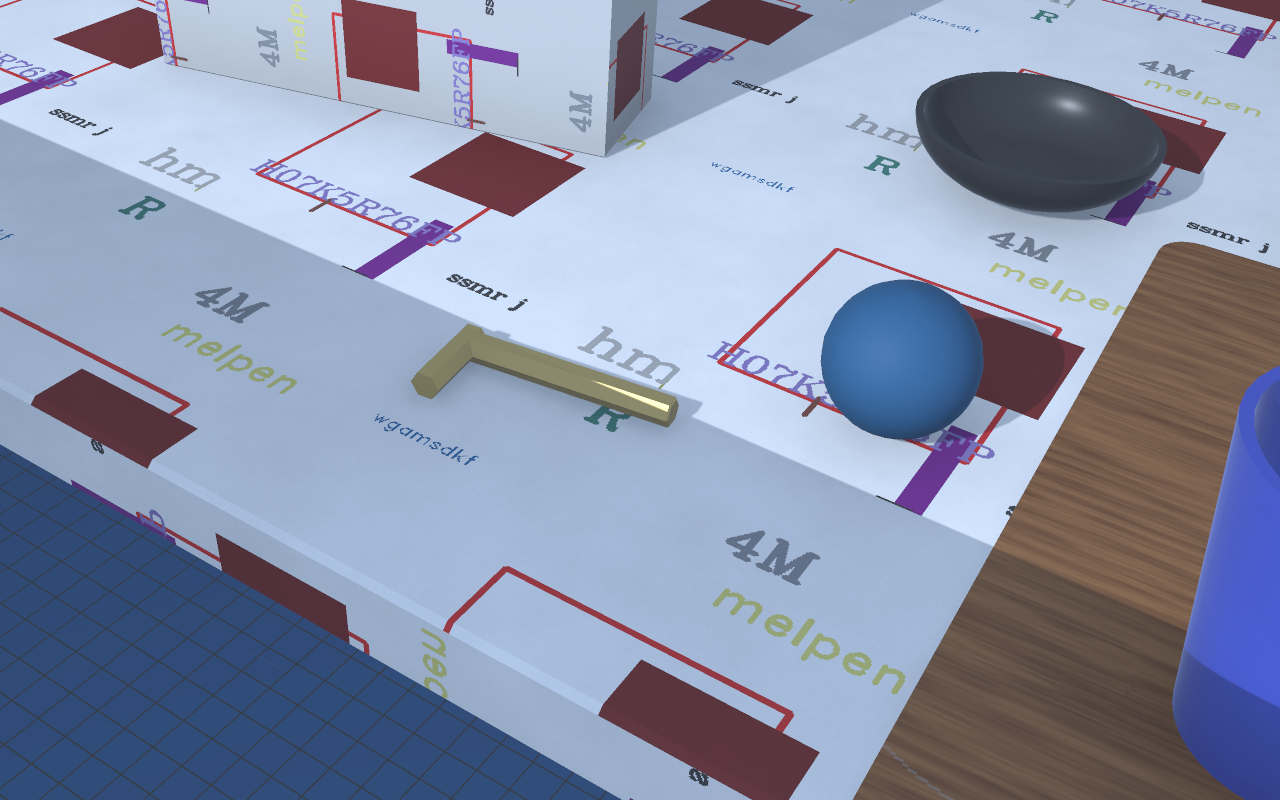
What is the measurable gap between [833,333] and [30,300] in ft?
0.821

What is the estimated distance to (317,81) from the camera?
0.547 m

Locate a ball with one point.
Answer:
(902, 359)

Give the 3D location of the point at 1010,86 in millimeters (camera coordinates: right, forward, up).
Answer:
(150, 551, 127)

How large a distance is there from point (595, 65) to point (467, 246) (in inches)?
3.53

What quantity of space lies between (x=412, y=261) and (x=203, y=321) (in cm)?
7.2

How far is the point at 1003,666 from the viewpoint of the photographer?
0.330 meters

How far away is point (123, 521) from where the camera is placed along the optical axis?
1214mm

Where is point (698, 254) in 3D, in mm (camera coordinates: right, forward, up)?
(20, 473, 51)

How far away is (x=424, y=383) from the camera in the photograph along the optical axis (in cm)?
39.8

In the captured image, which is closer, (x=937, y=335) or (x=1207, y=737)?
(x=1207, y=737)

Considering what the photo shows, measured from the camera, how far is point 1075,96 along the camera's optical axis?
1.792 ft

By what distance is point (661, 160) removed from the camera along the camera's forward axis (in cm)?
52.6

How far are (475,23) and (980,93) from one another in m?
0.204

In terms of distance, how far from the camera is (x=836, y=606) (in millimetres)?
343

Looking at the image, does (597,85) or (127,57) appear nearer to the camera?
(597,85)

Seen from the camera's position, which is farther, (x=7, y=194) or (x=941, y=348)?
(x=7, y=194)

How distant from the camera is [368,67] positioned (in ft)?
1.757
